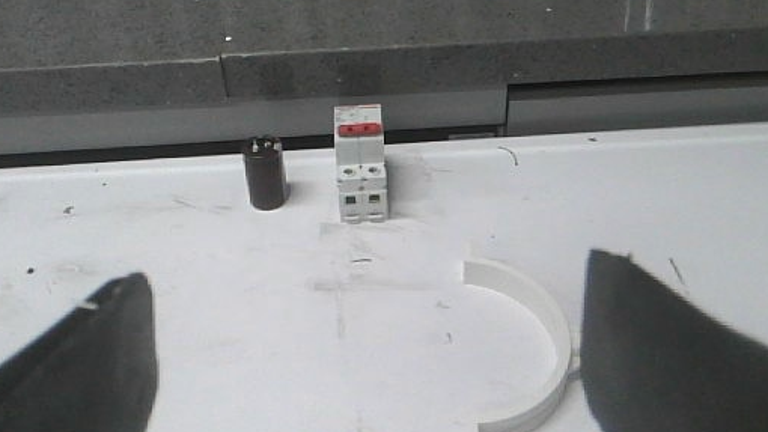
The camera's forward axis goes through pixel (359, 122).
Position of the breaker w.r.t. the fingertips, camera axes x right, y down, z forward, in centimeters.
(-0.3, -2.6, 40.4)
Tell me where the dark cylinder is, measured from the fingertips: x, y, z in centimeters, camera axes x right, y down, z forward.
(-7.3, -0.9, 42.2)
